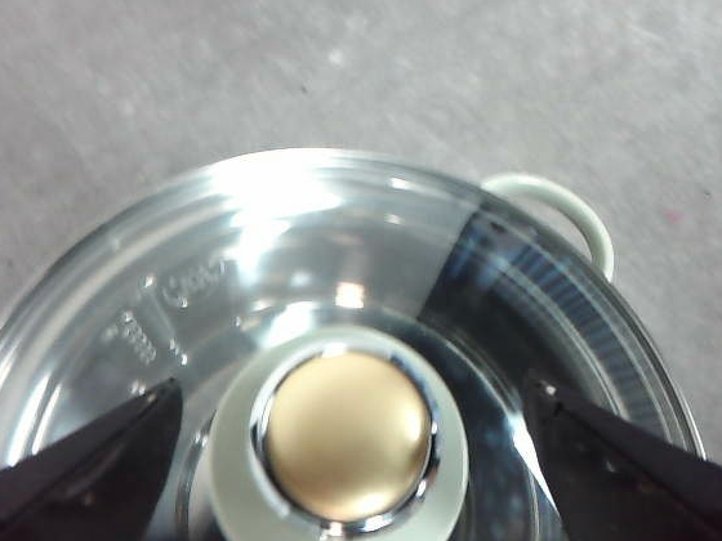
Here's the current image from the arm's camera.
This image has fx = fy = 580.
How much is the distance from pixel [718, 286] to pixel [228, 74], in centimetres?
37.6 cm

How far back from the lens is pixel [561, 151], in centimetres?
43.8 cm

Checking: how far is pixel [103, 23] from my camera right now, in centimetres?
45.5 cm

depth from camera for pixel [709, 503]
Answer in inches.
3.1 in

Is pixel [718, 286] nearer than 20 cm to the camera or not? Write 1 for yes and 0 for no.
0

